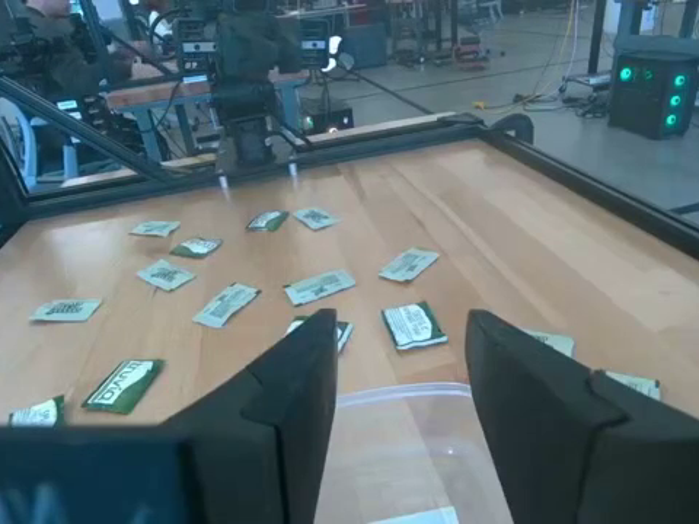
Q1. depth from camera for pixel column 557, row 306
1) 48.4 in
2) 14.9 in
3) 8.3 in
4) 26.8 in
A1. 2) 14.9 in

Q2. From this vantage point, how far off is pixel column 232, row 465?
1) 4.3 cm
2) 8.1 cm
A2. 1) 4.3 cm

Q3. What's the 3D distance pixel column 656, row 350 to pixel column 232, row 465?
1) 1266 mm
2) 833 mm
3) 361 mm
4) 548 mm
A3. 3) 361 mm

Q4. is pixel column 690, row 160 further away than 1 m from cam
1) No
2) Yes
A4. 2) Yes

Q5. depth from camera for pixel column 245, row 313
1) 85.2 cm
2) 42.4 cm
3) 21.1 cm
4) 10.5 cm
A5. 2) 42.4 cm

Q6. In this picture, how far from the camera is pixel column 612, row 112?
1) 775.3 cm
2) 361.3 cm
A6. 2) 361.3 cm

